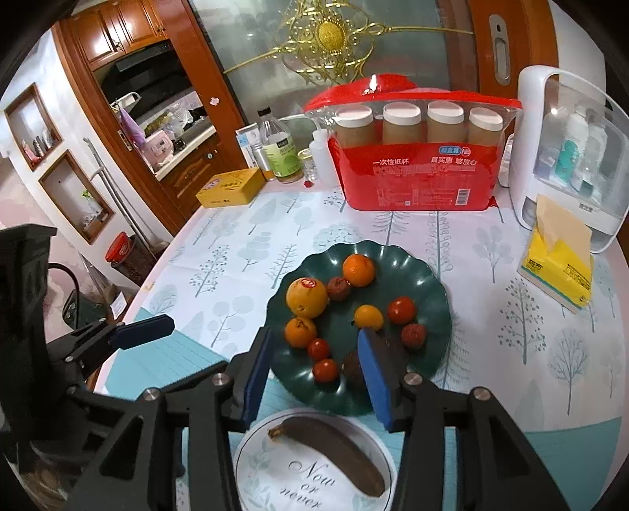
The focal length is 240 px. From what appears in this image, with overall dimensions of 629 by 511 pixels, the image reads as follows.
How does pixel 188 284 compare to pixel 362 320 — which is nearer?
pixel 362 320

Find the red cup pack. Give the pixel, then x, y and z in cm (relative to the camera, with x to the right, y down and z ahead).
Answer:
(371, 82), at (8.0, -26.9, 25.9)

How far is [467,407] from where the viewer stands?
0.203 ft

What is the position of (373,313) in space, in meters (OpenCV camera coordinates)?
(0.068, 0.051, 0.275)

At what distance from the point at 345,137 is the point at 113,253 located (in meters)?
1.398

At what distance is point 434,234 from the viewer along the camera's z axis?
0.360 metres

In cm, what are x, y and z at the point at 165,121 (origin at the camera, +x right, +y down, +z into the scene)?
(-101.3, -100.5, 115.5)

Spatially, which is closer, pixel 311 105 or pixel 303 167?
pixel 311 105

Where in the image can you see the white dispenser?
(558, 113)

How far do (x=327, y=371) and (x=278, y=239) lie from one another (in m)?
0.273

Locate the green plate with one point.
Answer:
[436,275]

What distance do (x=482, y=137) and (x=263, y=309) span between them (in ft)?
1.394

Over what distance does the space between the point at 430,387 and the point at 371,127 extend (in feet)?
1.076

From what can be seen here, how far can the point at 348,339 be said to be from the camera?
294 mm

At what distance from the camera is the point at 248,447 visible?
0.787 feet

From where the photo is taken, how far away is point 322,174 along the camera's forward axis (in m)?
0.494

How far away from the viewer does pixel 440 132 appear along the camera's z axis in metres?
0.264

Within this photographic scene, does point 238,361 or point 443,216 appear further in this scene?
point 443,216

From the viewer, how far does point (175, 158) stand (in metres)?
1.149

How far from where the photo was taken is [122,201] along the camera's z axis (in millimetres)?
1079
